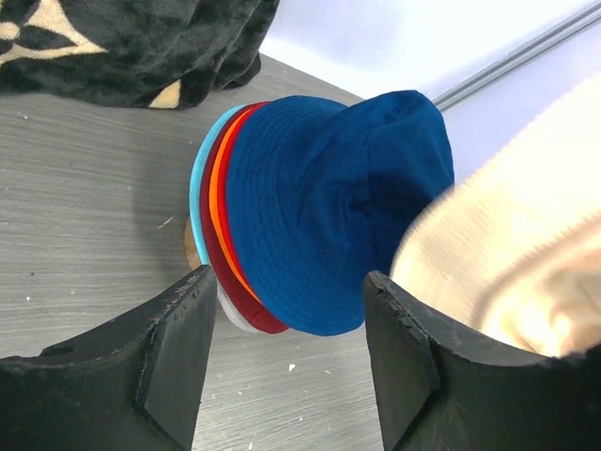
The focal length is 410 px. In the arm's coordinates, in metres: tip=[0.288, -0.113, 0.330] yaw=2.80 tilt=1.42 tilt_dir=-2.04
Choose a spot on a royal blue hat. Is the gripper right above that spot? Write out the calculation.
Royal blue hat: pixel (339, 169)
Going straight down, the gripper lands at: (72, 378)
Gap right in the picture: about 0.091 m
Gap up in the picture: about 0.125 m
Picture right, in the arm's axes = (cos(yaw), sin(yaw)) = (cos(2.80), sin(2.80)) = (-0.942, 0.335)
Picture up, in the arm's axes = (-sin(yaw), cos(yaw)) = (-0.335, -0.942)
Move = gap right * picture right + gap up * picture up = 0.091 * (-0.942, 0.335) + 0.125 * (-0.335, -0.942) = (-0.128, -0.087) m
Target = tip + move = (0.288, -0.113) + (-0.128, -0.087) = (0.160, -0.200) m
Distance to move = sqrt((-0.128)^2 + (-0.087)^2) = 0.155 m
Lined up (within 0.02 m)? 0.155 >= 0.02, so no
